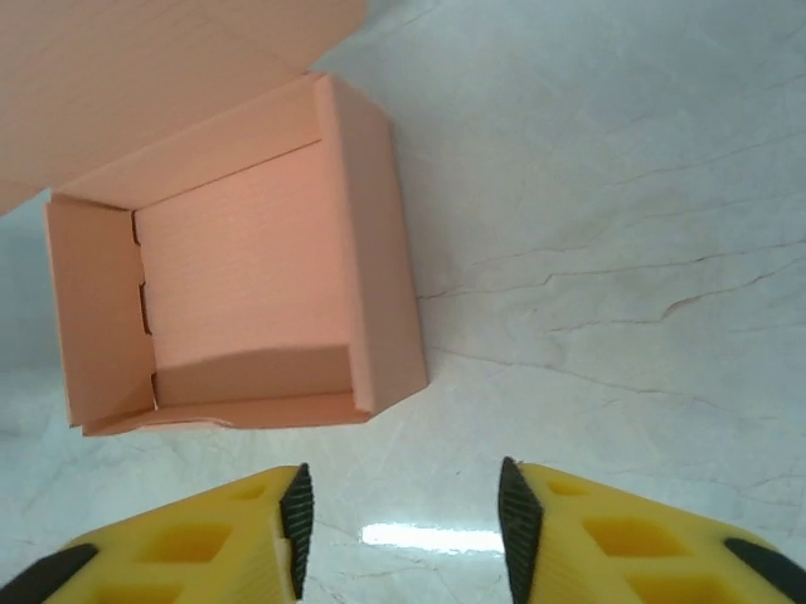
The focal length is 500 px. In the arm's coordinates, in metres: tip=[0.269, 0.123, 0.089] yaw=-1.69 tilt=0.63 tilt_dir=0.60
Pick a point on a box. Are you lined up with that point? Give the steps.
Box: pixel (233, 286)
Where the gripper would land if lowered vertically: (508, 409)
Error right in the image ≈ -0.121 m
Error up in the image ≈ 0.044 m
Image right, in the arm's axes = (cos(yaw), sin(yaw)) = (cos(-1.69), sin(-1.69)) = (-0.119, -0.993)
Image up, in the arm's axes = (-sin(yaw), cos(yaw)) = (0.993, -0.119)
Move = error right × image right + error up × image up = -0.121 × (-0.119, -0.993) + 0.044 × (0.993, -0.119) = (0.058, 0.115) m
Target = tip + move = (0.269, 0.123) + (0.058, 0.115) = (0.327, 0.238) m
Distance to move = √(0.058² + 0.115²) = 0.129 m
Lined up (within 0.02 m)? 0.129 ≥ 0.02, so no
